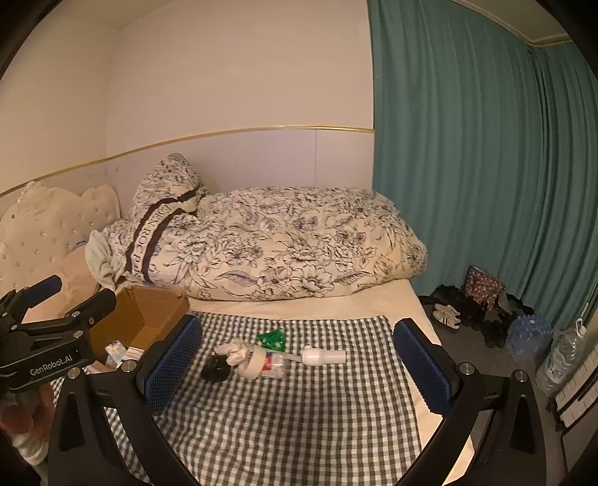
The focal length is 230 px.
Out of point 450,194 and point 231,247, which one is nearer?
point 231,247

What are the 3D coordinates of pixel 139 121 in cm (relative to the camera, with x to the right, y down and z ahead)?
(-118.2, -96.7, 120.8)

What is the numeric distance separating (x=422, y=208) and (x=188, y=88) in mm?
1725

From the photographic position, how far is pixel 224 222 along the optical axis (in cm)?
80.2

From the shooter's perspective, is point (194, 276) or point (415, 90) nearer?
point (194, 276)

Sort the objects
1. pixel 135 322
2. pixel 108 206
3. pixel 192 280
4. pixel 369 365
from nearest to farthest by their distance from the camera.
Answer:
pixel 369 365
pixel 135 322
pixel 192 280
pixel 108 206

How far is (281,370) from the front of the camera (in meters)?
0.443

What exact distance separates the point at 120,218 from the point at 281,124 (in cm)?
151.6

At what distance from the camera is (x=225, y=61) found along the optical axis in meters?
1.018

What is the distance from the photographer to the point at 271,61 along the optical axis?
1.005m

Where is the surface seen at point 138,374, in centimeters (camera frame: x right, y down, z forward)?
(-5.9, 4.5, 6.0)

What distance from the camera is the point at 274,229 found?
2.767 feet

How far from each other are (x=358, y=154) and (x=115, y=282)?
1.401 meters

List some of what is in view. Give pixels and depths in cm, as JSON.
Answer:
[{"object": "white tube", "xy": [323, 357], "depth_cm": 47.6}]

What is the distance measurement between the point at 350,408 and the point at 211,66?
1748mm

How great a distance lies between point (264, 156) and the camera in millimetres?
1263

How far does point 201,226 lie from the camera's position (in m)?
0.777

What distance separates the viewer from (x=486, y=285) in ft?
4.496
